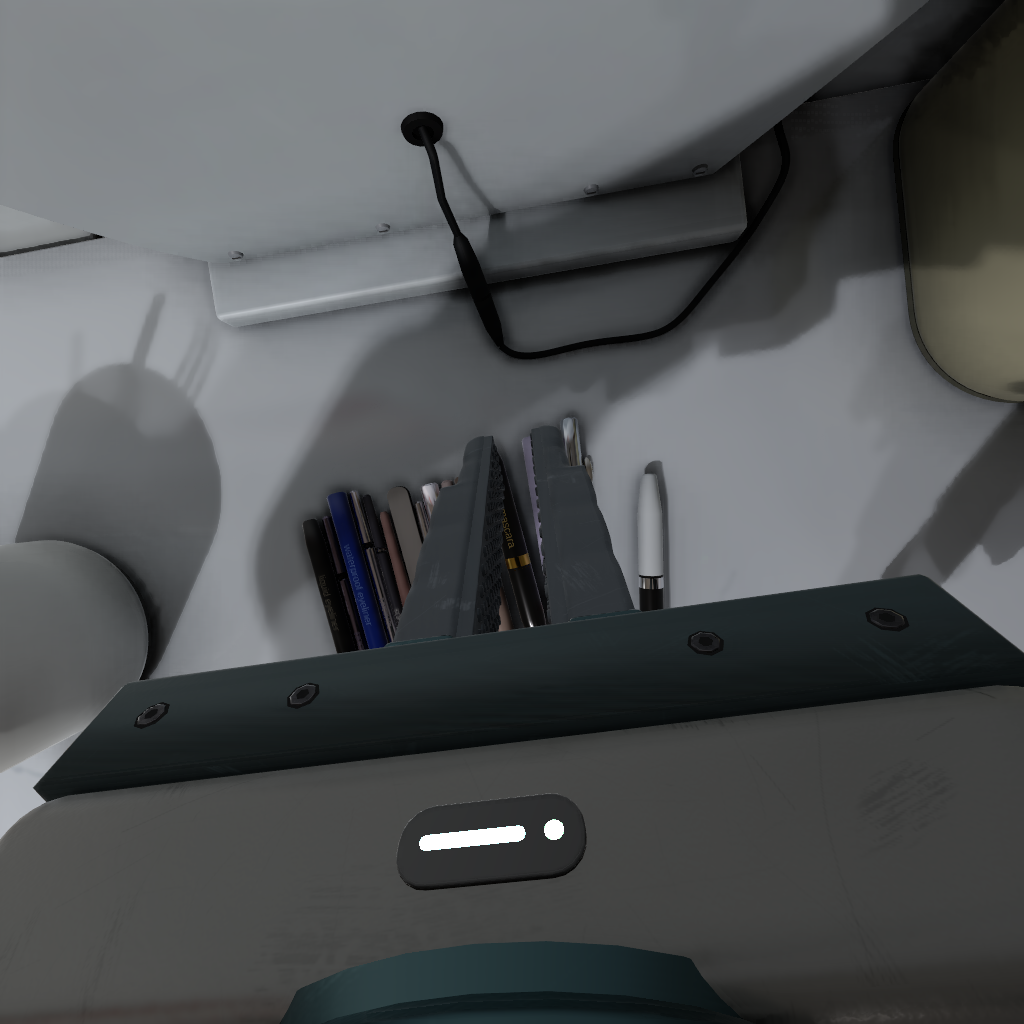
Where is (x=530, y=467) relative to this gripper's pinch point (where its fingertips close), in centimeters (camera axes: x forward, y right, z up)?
(5.2, 0.7, 0.1)

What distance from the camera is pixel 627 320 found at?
0.26 m

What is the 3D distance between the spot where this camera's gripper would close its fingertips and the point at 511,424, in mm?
69

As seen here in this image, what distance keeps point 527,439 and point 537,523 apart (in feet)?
0.14

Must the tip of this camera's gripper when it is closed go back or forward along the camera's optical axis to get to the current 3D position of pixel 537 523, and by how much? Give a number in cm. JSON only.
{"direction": "forward", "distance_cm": 5.5}

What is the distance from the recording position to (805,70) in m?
0.18

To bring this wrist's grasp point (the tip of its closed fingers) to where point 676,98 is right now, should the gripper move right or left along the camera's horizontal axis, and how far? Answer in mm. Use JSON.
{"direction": "right", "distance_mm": 59}

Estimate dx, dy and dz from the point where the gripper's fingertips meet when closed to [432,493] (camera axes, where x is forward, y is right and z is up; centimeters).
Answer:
(6.1, -4.4, -1.2)

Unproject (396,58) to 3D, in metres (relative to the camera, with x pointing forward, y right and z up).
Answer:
(0.156, -0.035, 0.139)

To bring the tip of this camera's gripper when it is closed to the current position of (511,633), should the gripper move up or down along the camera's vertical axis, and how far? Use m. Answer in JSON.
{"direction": "down", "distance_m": 0.040}

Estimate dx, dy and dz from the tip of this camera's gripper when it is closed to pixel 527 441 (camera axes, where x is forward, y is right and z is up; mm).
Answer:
(51, 6, 14)

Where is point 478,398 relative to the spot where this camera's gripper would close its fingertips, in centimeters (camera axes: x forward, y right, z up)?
(6.5, -2.0, 3.9)

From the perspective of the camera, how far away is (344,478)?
0.28 m

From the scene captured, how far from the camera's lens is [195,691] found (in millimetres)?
80

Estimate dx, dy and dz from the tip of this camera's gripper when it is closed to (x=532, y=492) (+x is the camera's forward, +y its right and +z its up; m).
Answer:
(0.054, 0.009, -0.011)

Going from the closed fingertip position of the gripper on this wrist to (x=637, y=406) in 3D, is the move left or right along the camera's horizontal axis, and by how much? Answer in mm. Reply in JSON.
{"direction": "right", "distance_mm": 64}

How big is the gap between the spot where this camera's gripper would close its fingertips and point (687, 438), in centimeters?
10.8

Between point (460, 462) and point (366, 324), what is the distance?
0.09m

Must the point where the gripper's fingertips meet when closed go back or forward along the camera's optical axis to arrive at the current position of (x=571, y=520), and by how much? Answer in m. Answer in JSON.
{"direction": "back", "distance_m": 0.079}
